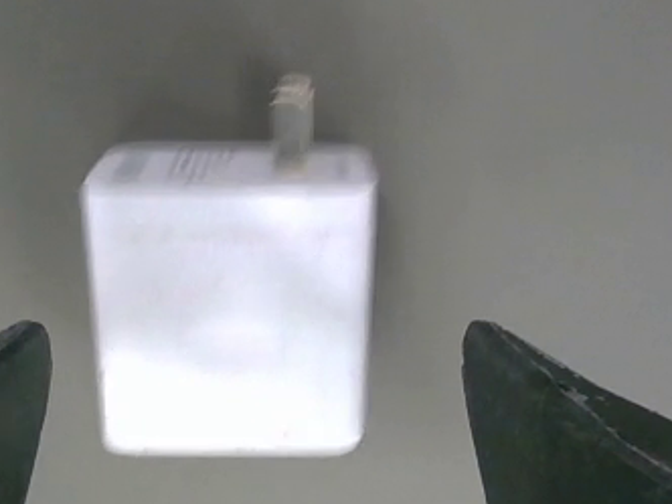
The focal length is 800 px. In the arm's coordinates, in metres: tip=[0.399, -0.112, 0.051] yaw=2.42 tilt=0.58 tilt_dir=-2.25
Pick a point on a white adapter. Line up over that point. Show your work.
White adapter: at (227, 249)
Going straight down, the gripper lands at: (256, 330)
Offset right in the picture ≈ -0.005 m
Offset up in the picture ≈ 0.017 m
Picture right, in the arm's axes = (cos(yaw), sin(yaw)) = (cos(2.42), sin(2.42)) = (-0.751, 0.661)
Picture up, in the arm's axes = (-sin(yaw), cos(yaw)) = (-0.661, -0.751)
Move = offset right * picture right + offset up * picture up = -0.005 * (-0.751, 0.661) + 0.017 * (-0.661, -0.751) = (-0.007, -0.016) m
Target = tip + move = (0.399, -0.112) + (-0.007, -0.016) = (0.392, -0.128) m
Length of the move = sqrt((-0.007)^2 + (-0.016)^2) = 0.017 m
Lined up to begin with (within 0.02 m)? 0.017 < 0.02, so yes
